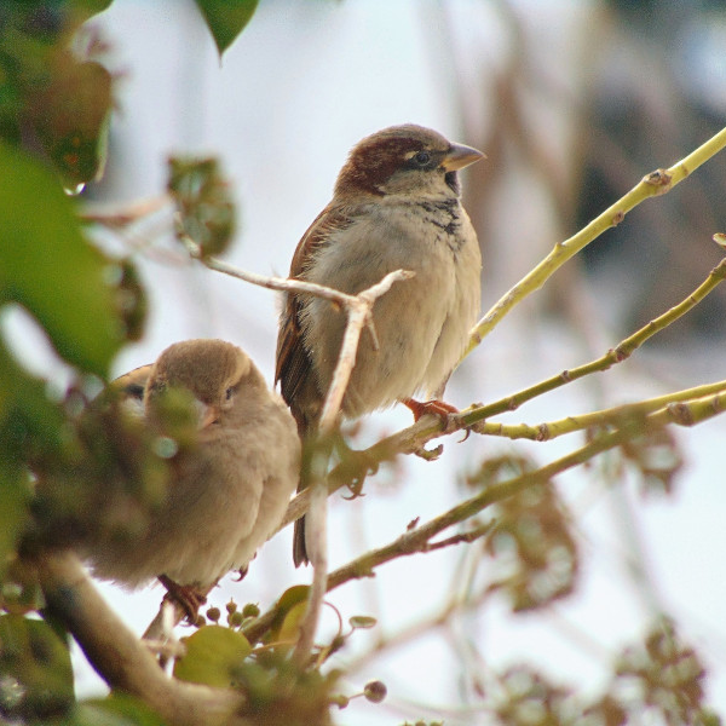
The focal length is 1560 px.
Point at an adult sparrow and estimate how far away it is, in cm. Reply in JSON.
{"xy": [378, 245], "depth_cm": 42.9}
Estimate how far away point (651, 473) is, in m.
0.26
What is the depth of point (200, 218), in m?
0.23
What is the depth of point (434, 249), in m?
0.43
